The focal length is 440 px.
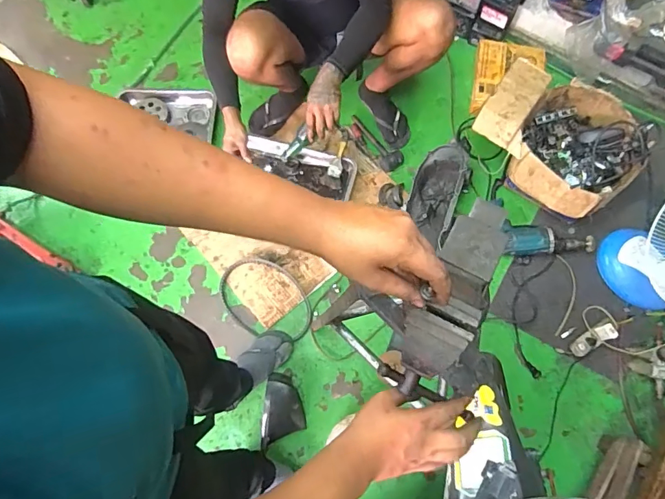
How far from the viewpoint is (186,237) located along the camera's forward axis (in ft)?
4.77

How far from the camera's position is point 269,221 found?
1.243 feet

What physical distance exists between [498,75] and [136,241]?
134.2 cm

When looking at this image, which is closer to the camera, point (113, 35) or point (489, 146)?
point (489, 146)

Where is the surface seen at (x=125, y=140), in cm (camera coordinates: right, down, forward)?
(-14.9, -7.9, 33.3)

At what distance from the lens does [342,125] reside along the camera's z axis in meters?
1.53

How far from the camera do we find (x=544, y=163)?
123.6 centimetres

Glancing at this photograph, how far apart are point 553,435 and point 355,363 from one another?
1.975ft

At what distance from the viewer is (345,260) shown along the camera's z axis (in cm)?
39.5

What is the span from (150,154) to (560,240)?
51.22 inches

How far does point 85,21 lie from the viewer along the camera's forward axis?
1.84 meters

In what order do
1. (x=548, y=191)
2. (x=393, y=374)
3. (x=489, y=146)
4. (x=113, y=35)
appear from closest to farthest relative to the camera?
(x=393, y=374) < (x=548, y=191) < (x=489, y=146) < (x=113, y=35)

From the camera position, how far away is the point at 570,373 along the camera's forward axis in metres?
1.23

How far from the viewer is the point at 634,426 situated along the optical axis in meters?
1.20

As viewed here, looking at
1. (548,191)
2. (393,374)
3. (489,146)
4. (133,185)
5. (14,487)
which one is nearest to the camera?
(14,487)

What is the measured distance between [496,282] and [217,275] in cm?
88.2

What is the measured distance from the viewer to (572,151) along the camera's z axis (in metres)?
1.33

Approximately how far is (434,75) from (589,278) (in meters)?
0.88

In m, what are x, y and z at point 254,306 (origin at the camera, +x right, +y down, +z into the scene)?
(-0.237, 0.175, 1.368)

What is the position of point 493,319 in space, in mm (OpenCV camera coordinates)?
(492, 214, 1297)

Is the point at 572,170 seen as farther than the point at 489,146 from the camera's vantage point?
No

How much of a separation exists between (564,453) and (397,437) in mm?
971

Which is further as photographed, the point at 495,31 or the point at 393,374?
the point at 495,31
